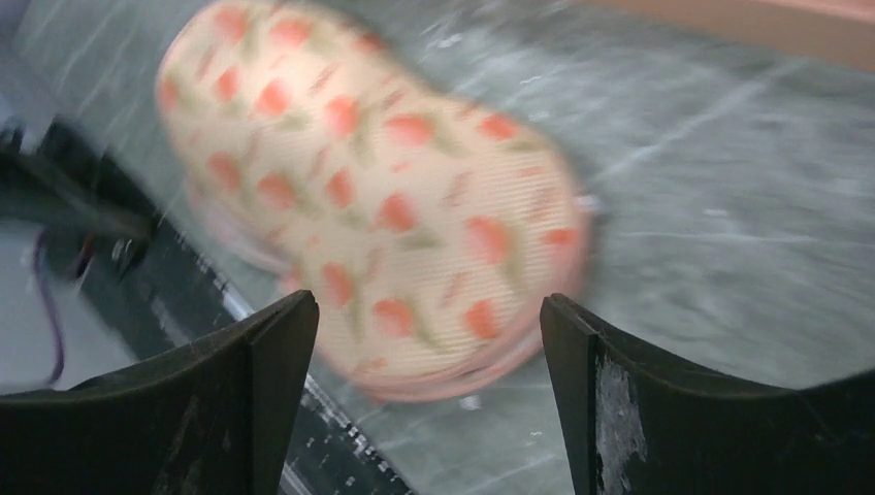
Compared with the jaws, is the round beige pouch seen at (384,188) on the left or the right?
I'd say left.
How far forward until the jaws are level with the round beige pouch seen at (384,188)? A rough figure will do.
The round beige pouch seen at (384,188) is 0.11 metres ahead.
